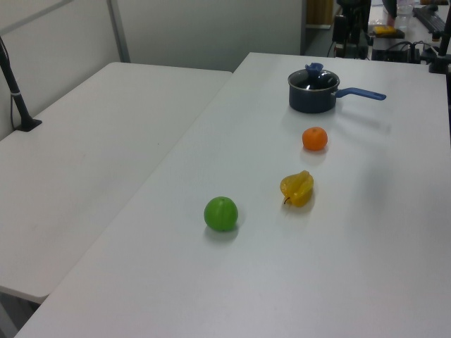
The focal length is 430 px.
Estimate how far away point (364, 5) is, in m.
0.97
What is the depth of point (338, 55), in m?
1.02
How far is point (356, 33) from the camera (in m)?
1.07
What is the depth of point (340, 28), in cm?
97.1
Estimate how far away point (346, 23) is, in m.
0.97
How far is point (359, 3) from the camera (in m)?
0.96
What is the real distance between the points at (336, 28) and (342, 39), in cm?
2.8
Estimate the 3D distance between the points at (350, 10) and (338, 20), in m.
0.04
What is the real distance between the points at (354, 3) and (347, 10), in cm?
2.1
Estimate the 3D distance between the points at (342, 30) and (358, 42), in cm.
13.4
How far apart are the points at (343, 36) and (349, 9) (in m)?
0.06
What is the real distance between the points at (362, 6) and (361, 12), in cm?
4.1
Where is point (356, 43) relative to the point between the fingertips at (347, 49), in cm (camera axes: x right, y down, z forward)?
2.8, -2.3, 2.4
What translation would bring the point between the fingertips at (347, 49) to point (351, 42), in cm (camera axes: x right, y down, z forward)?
1.9, -2.6, 2.9
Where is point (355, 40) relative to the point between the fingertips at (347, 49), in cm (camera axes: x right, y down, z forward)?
2.5, -2.9, 2.1
